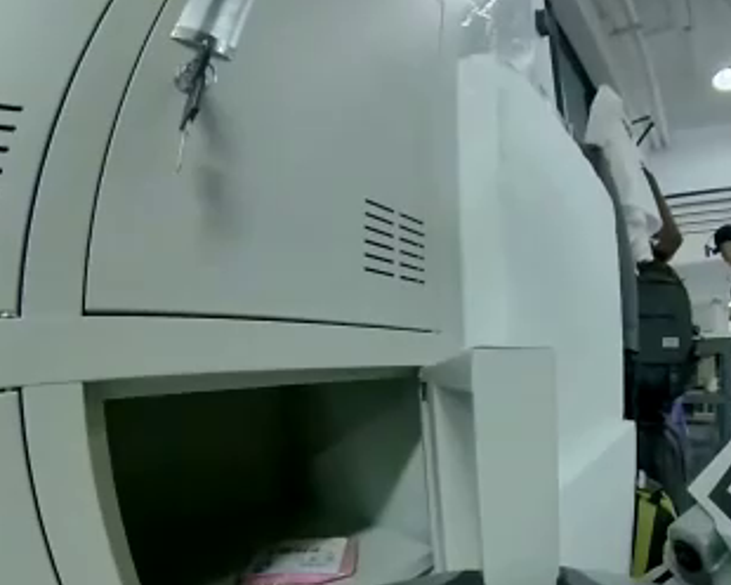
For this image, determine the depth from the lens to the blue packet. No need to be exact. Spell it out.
Blue packet not visible
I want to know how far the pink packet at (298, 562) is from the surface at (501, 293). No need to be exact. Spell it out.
Thirty-eight centimetres
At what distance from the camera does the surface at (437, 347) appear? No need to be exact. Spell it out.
Thirty-three centimetres
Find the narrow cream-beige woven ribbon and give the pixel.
No narrow cream-beige woven ribbon visible
